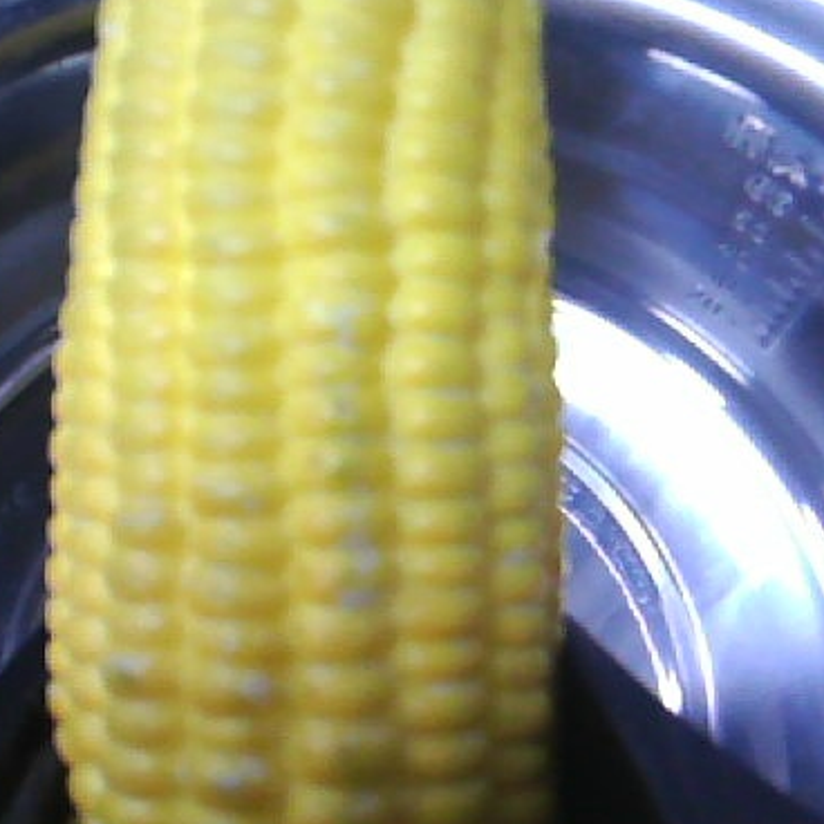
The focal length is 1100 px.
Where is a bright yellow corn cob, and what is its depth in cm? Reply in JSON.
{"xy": [305, 435], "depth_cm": 8.0}
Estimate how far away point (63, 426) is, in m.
0.09
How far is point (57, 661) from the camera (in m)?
0.09
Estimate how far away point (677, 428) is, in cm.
20.4
